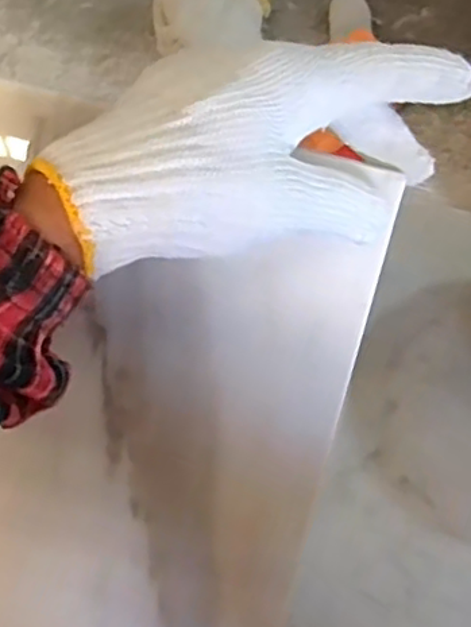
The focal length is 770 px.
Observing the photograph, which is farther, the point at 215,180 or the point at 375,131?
the point at 375,131

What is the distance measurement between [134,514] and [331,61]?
0.751ft

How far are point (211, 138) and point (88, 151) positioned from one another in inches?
1.57

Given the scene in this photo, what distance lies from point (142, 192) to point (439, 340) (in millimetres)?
286

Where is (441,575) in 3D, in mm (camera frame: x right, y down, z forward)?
(112, 140, 434)

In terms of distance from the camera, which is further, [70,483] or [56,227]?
[70,483]

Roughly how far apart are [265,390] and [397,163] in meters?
0.116

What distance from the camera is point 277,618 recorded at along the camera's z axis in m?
0.386

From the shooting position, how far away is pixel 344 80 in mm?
268

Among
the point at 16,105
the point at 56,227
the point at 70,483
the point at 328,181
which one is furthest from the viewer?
the point at 70,483

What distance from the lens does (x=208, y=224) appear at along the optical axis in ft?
0.838

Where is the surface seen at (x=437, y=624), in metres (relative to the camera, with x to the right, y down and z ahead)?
(0.108, 0.163, 0.429)

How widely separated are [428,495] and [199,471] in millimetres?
156

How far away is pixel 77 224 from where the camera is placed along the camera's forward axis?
0.238 m

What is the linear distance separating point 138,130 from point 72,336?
0.424ft

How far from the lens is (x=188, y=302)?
0.336 meters

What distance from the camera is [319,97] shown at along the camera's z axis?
10.53 inches

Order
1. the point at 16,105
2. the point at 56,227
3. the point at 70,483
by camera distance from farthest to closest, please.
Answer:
the point at 70,483, the point at 16,105, the point at 56,227

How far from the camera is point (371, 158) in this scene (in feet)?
1.010

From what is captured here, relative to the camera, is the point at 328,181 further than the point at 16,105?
No

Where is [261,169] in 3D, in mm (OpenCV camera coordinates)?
(9, -50, 258)

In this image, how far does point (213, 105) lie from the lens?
0.249 m

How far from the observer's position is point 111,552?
0.385 meters
